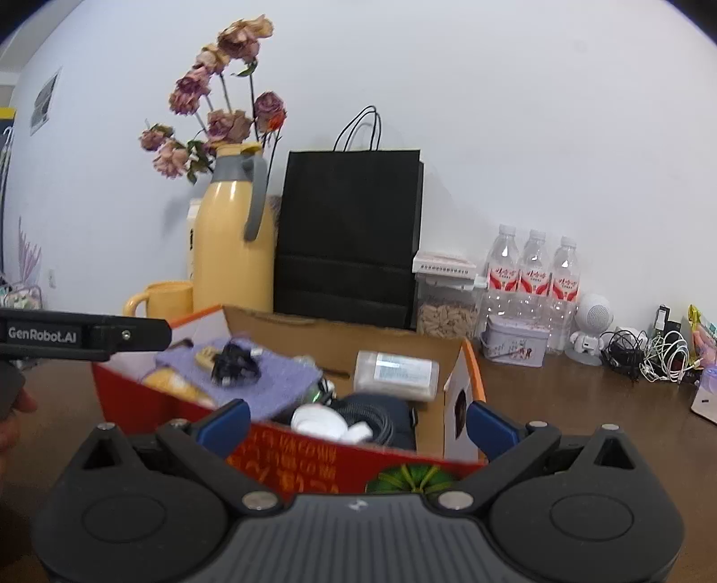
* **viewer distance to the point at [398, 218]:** 0.52 meters
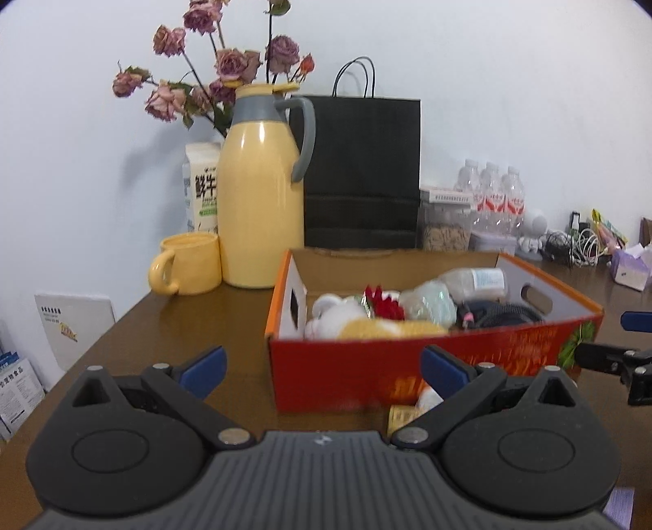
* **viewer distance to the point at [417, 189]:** 0.56 meters
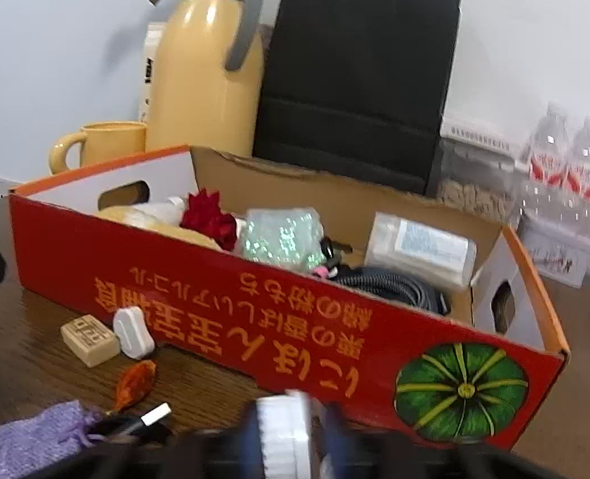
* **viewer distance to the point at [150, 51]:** 0.55 meters
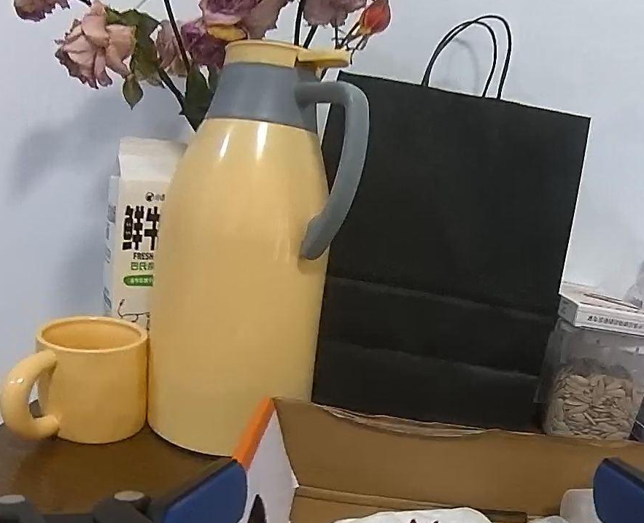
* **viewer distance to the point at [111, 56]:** 0.43 meters
